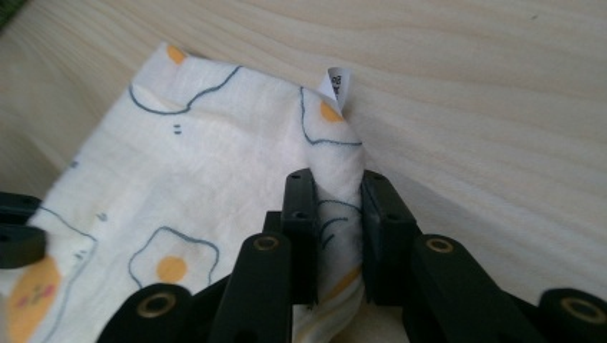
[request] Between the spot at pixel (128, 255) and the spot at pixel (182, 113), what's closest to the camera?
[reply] the spot at pixel (128, 255)
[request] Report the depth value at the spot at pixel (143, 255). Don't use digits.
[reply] four inches
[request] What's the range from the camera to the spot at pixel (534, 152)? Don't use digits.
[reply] four inches
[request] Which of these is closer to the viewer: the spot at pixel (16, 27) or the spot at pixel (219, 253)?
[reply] the spot at pixel (219, 253)
